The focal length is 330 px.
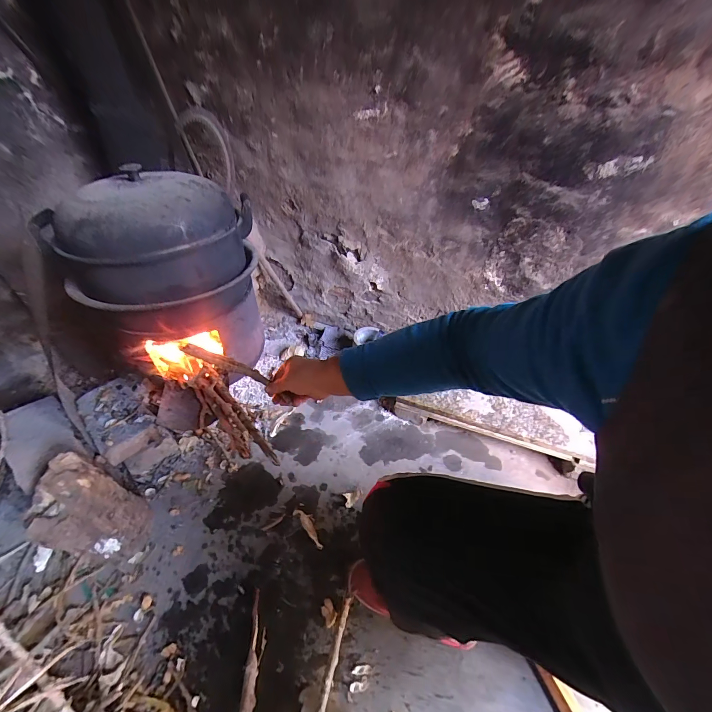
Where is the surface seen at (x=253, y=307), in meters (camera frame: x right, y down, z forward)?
(-0.257, -0.121, 0.814)

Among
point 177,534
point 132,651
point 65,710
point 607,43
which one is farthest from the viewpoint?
point 177,534

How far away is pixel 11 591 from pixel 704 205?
59.08 inches

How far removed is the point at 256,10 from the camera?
0.680m

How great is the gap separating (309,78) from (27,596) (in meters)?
1.199

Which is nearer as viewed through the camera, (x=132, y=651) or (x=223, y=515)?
(x=132, y=651)

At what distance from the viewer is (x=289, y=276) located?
1.123m

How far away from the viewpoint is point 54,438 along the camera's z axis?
2.168 feet

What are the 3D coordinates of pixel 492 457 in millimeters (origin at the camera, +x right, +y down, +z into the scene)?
(360, 268, 858)

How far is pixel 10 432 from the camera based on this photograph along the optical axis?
67.8 centimetres

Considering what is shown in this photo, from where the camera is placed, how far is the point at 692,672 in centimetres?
19.5

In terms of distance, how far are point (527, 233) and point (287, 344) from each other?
2.614 ft

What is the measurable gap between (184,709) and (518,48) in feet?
3.961

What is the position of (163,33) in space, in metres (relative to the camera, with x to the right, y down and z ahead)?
(-0.466, -0.781, 0.788)

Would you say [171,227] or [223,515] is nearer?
[171,227]

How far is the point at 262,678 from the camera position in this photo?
1.804 ft

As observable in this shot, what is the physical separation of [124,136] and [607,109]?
1071 mm

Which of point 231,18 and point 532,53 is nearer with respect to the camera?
point 532,53

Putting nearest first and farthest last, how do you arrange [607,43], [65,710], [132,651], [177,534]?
[65,710], [607,43], [132,651], [177,534]

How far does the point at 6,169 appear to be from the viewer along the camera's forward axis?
0.772 meters

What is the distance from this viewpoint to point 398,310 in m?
1.027

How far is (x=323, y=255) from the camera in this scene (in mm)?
1001

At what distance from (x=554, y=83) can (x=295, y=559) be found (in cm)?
101.7
